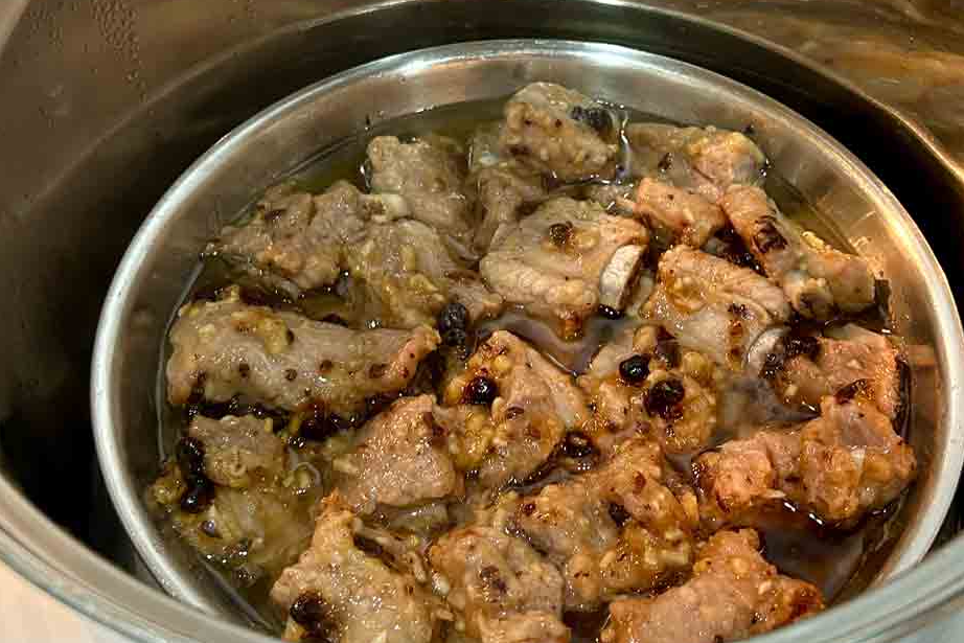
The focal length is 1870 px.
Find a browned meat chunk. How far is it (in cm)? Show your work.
Position in the image: (287, 359)
Opposite edges: (169, 352), (420, 362)
Span in the image = sqrt((420 - 169)^2 + (362 - 352)^2) = 251 px
True span ≈ 6.0 cm
Distance from the camera = focal length * true span / span in the image = 1870 * 6.0 / 251 = 44.7 cm
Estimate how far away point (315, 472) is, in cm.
44.0
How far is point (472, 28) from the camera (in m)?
0.534
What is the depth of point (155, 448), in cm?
44.6
